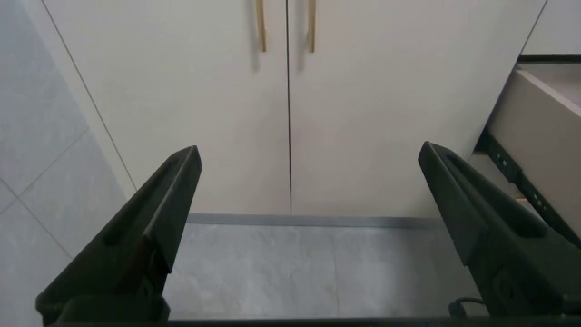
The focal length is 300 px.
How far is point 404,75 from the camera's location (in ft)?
1.738

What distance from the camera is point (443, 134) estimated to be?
0.610m

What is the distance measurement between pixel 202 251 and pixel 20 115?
1.681ft

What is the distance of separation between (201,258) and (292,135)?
443 mm

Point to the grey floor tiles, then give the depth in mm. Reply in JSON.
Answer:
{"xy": [300, 263], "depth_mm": 797}

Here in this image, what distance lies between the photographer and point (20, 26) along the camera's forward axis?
0.476m

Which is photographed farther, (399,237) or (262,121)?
(399,237)

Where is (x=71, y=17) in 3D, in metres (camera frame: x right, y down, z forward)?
(-0.367, -0.256, 0.487)

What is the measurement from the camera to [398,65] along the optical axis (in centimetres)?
51.7

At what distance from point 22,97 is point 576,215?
0.875m

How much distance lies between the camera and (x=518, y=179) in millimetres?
521

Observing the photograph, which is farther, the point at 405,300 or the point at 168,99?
the point at 405,300

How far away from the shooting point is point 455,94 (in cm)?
55.0

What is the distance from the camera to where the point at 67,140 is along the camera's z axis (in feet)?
1.880

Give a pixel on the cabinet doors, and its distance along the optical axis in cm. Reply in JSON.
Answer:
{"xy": [294, 100], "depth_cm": 57.1}

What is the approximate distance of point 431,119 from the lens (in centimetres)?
58.7

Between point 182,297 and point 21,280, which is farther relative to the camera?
point 182,297

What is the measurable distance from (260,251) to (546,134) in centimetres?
67.1

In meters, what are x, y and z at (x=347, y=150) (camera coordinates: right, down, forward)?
(0.126, -0.042, 0.646)
